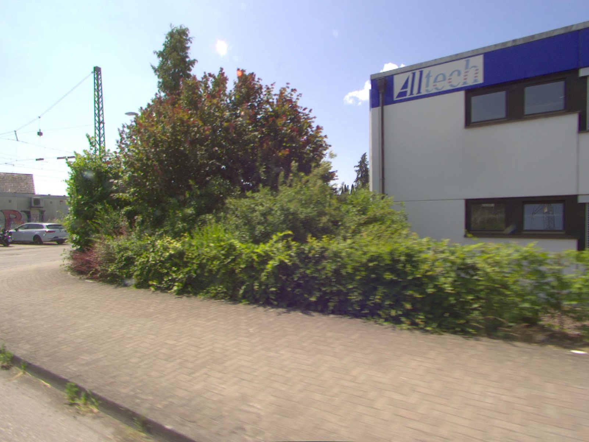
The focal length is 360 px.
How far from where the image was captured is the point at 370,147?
37.9 ft

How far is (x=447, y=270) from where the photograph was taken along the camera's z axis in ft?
14.3

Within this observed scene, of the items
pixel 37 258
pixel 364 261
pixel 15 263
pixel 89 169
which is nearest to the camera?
pixel 364 261

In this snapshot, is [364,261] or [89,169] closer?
[364,261]

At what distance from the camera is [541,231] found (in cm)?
891

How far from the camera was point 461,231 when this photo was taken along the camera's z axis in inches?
388

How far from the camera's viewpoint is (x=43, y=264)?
1436 centimetres

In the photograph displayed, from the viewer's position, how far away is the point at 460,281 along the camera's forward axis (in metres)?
4.27

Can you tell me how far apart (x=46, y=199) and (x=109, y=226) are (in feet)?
85.0

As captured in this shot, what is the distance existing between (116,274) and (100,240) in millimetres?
1468

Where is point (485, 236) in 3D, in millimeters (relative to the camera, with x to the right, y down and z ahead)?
(5214, 410, 9590)

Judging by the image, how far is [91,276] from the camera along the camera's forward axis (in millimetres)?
9806

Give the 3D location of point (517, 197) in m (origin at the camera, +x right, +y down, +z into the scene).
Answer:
(5.75, -0.57, 9.06)

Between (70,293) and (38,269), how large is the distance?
6.19 metres

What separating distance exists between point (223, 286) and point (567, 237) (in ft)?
27.2

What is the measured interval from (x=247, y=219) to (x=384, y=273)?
3.22 m

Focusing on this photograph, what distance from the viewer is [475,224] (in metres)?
9.88

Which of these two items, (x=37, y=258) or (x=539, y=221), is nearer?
(x=539, y=221)

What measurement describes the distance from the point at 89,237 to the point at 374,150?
891cm

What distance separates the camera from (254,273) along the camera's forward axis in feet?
19.8

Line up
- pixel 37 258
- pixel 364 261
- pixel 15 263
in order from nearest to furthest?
pixel 364 261
pixel 15 263
pixel 37 258

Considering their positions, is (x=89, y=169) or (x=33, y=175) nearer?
(x=89, y=169)

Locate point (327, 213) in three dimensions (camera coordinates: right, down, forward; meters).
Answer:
(0.63, -0.14, 6.83)
